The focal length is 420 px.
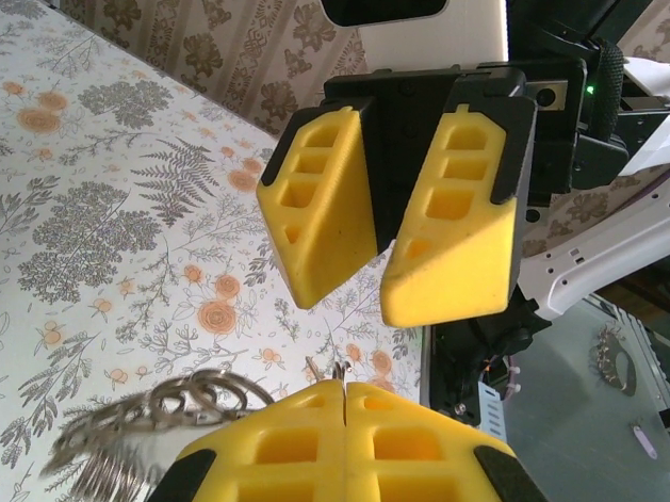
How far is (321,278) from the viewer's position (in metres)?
0.119

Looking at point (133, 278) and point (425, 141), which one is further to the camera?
point (133, 278)

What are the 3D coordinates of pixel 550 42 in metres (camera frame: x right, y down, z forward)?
(0.092, -0.090, 0.176)

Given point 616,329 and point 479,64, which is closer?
point 479,64

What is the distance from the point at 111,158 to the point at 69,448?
0.319m

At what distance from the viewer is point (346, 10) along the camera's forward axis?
0.138 meters

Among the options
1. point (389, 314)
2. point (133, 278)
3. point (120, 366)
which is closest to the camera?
point (389, 314)

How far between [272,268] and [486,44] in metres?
0.401

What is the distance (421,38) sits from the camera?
14.0 cm

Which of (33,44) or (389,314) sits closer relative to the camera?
(389,314)

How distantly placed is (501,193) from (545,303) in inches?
15.24

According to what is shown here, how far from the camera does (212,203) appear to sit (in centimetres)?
52.0

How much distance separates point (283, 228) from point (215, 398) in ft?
1.031

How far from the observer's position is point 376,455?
0.066m

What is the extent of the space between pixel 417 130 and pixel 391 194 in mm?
30

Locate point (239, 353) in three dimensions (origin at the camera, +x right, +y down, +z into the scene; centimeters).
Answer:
(-9.6, 10.3, 41.6)

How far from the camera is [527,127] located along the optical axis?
108 millimetres

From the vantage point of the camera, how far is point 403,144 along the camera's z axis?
15.5 centimetres

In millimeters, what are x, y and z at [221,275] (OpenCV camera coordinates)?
(-127, 27, 462)

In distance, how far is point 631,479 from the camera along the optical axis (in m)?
0.590

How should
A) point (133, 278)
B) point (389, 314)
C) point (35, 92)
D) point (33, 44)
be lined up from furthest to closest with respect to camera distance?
point (33, 44) → point (35, 92) → point (133, 278) → point (389, 314)

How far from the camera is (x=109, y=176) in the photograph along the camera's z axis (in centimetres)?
46.9

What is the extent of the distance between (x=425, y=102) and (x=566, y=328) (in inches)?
29.65
